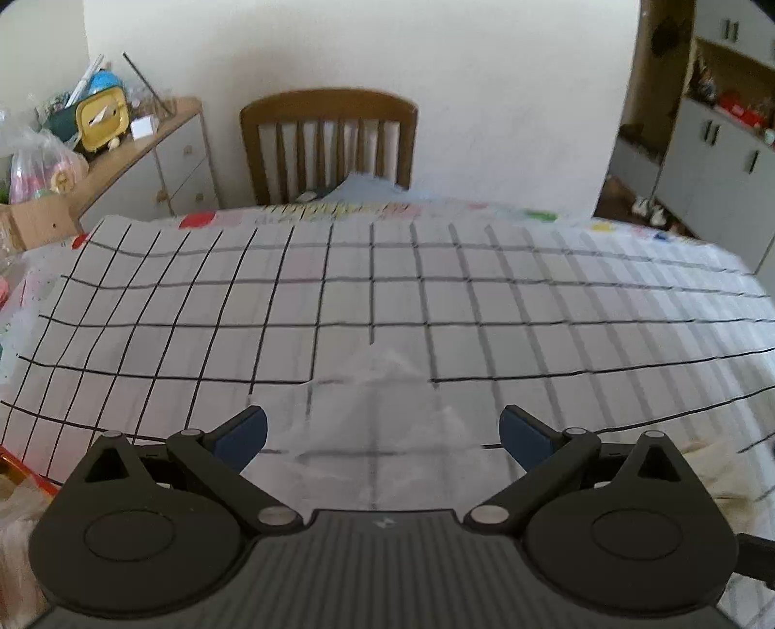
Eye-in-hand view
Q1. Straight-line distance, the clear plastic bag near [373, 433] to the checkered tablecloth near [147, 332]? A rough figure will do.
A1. 19 centimetres.

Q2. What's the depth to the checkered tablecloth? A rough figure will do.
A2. 24 centimetres.

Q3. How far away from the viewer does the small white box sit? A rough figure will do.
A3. 57 centimetres.

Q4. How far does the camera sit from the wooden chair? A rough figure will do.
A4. 76 centimetres.

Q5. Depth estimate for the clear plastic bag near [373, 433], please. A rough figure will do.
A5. 19 centimetres.

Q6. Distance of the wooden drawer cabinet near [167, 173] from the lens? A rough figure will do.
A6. 64 centimetres.

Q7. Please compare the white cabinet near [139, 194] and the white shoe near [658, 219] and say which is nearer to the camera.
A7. The white cabinet.

